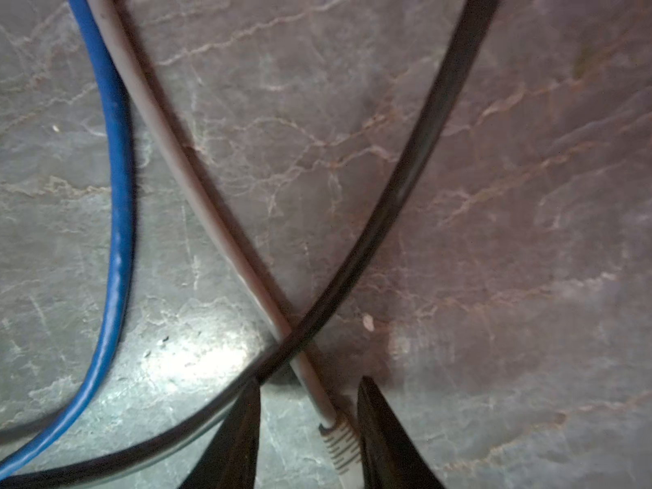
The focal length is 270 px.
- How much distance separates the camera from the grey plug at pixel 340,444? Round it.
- About 10cm.
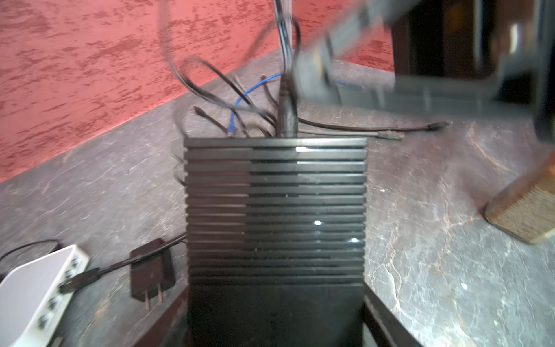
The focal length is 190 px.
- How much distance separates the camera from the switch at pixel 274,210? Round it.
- About 7cm.
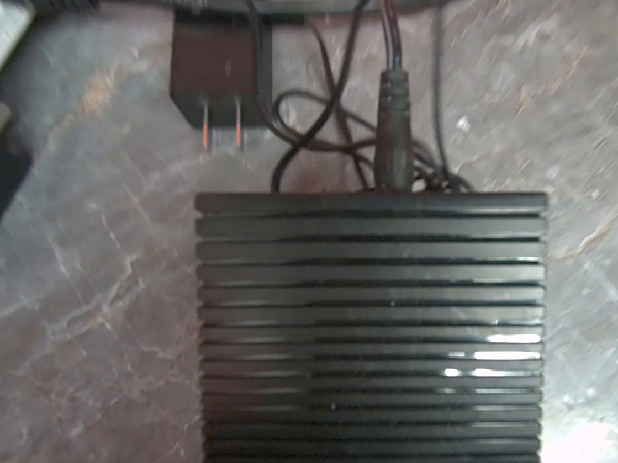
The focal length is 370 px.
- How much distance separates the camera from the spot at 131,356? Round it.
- About 16cm.
